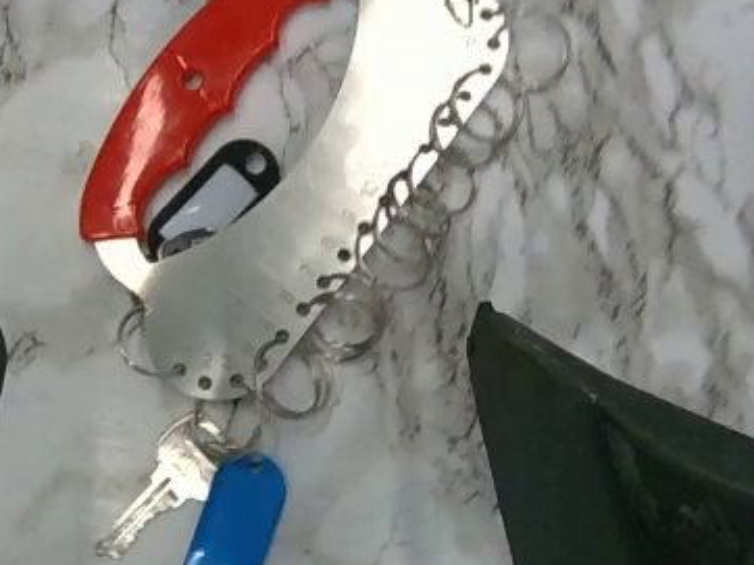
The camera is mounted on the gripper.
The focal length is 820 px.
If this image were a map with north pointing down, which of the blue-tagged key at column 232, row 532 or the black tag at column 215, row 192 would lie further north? The blue-tagged key.
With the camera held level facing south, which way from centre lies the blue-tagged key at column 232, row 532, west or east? East.
